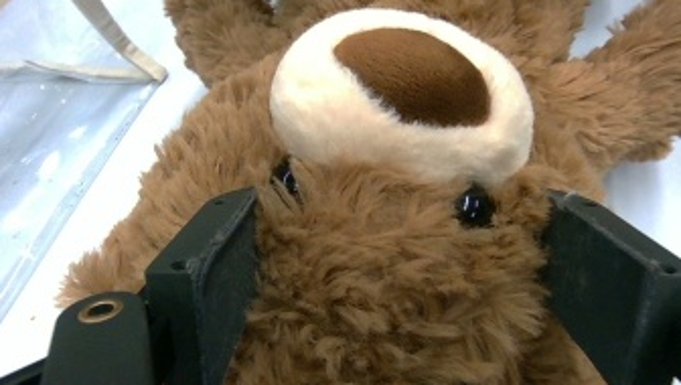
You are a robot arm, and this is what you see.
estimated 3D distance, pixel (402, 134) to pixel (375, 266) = 1.1 inches
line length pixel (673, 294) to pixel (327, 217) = 2.3 inches
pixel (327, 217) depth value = 3.5 inches
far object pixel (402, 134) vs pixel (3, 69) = pixel (3, 69)
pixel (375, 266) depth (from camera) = 3.3 inches
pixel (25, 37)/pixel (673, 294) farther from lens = pixel (25, 37)
